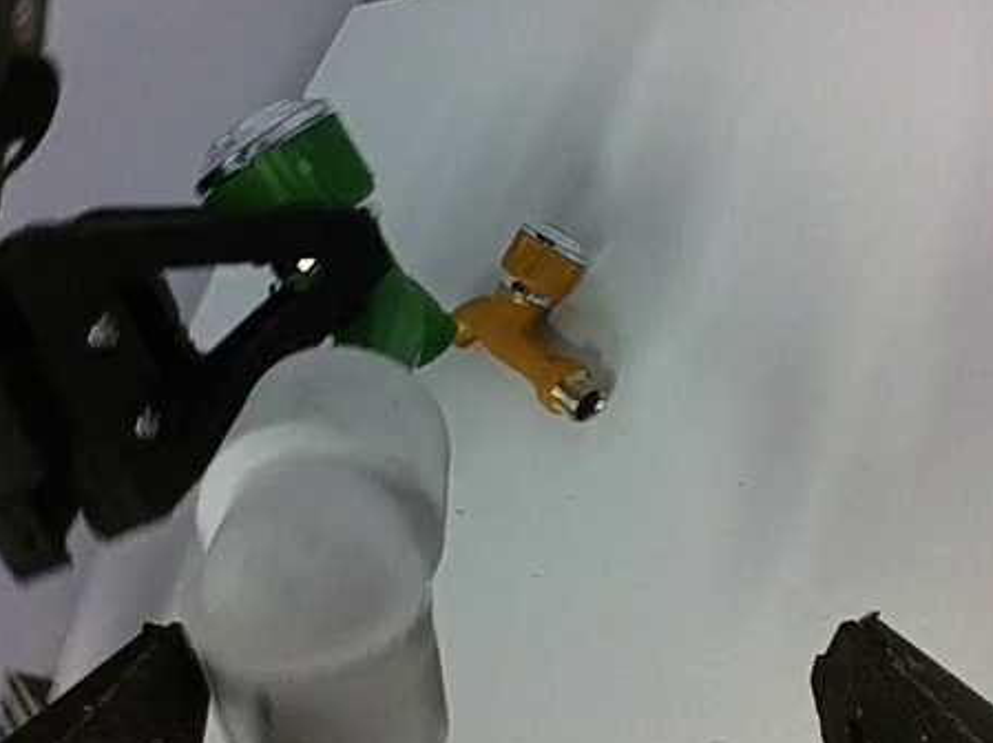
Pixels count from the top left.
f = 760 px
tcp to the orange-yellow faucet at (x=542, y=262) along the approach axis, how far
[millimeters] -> 281 millimeters.
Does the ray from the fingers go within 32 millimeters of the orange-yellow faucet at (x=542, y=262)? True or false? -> False.
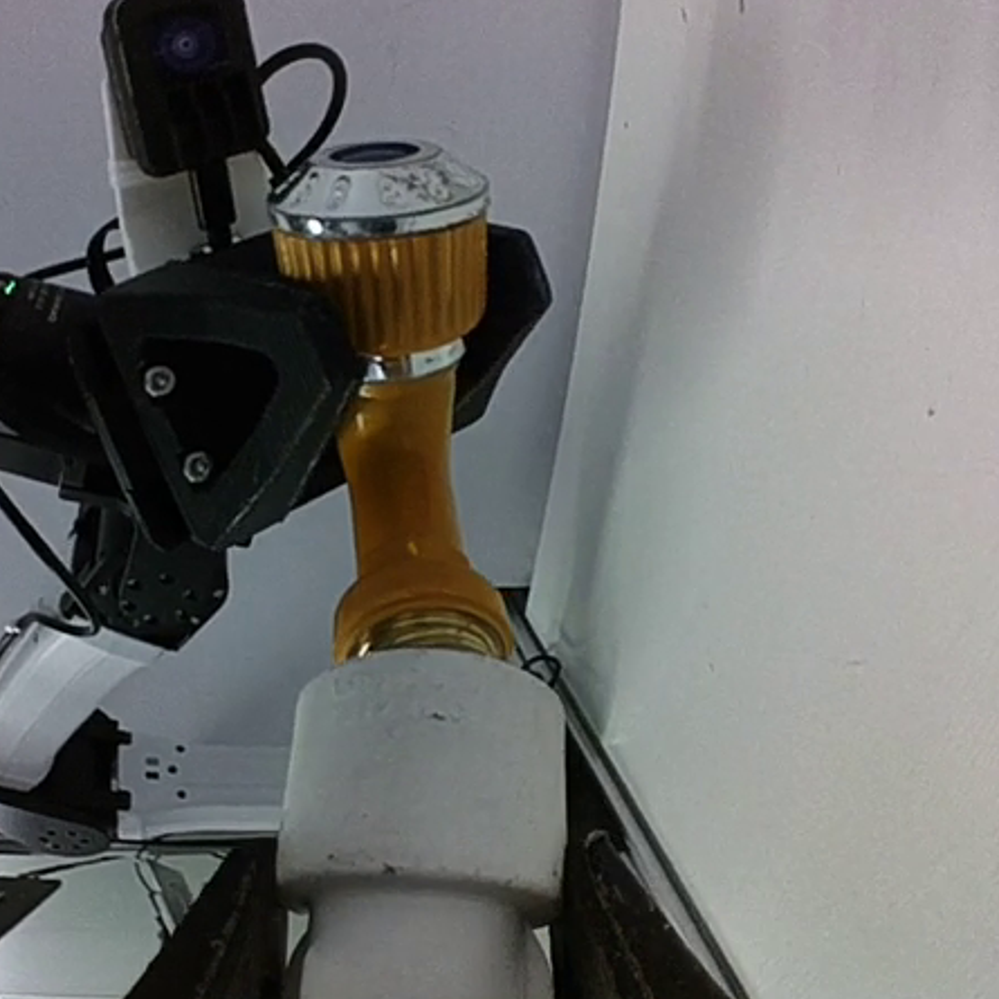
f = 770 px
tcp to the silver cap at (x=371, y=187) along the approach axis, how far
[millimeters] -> 64 millimeters.
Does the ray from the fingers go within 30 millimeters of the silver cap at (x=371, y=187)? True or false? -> False.
